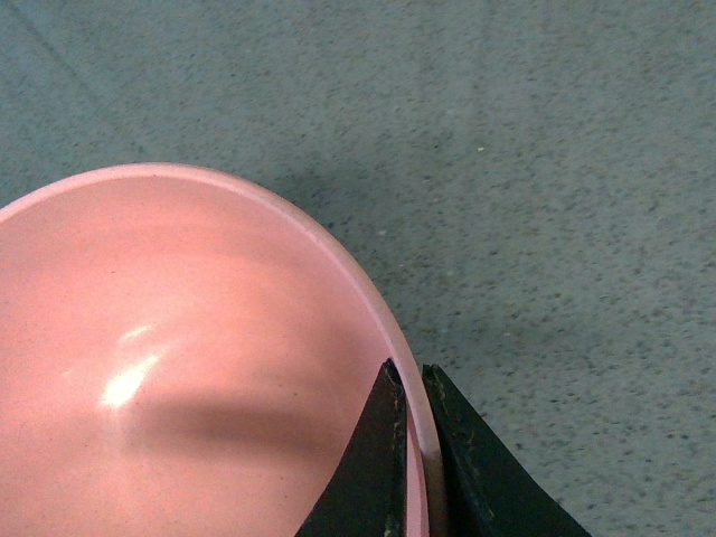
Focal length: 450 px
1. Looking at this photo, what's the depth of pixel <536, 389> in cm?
I'd say 19.3 cm.
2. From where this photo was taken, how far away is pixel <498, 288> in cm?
Approximately 21.4 cm.
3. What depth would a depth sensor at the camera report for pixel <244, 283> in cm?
Depth: 13.3 cm.
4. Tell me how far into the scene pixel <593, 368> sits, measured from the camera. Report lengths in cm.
Approximately 19.3 cm.
